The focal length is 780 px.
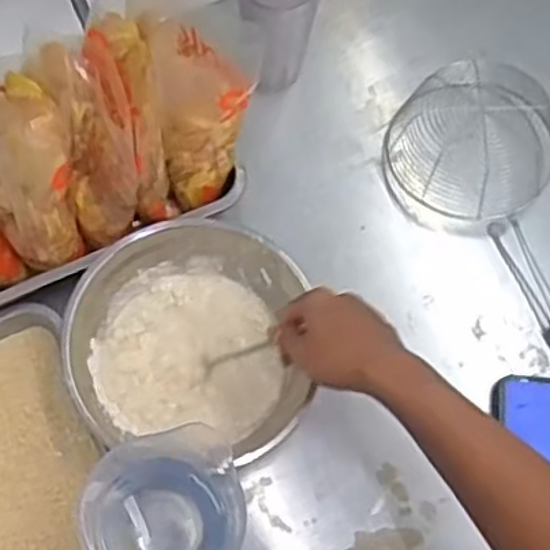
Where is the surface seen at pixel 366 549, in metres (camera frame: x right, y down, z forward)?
(0.085, 0.255, 0.715)

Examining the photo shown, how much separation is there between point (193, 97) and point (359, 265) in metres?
0.24

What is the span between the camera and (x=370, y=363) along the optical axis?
57.0 centimetres

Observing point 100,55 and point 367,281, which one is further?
point 367,281

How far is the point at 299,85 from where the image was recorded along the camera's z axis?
863 mm

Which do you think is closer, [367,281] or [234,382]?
[234,382]

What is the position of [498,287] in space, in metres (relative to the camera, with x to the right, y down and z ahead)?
(0.222, 0.014, 0.804)

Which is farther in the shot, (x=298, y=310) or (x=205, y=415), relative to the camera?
(x=205, y=415)

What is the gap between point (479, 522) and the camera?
51.0cm

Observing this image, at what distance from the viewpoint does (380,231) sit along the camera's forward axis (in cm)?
82.7

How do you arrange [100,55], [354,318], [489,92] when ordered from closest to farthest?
[354,318]
[100,55]
[489,92]

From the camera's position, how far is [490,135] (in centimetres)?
81.2

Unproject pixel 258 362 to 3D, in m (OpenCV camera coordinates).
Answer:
(-0.016, 0.085, 0.751)

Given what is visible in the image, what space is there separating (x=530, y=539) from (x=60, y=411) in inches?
17.09

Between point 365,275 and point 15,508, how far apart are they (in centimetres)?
41.8

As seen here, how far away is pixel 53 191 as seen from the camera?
0.69m

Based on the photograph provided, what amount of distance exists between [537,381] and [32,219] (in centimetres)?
49.9

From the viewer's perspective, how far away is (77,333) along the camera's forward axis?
701 millimetres

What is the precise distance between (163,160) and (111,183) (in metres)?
0.06

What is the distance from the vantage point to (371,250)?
0.82 metres

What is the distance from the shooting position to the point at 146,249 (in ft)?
2.41

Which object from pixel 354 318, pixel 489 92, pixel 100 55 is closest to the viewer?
pixel 354 318

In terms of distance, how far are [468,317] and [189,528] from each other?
35.2 centimetres
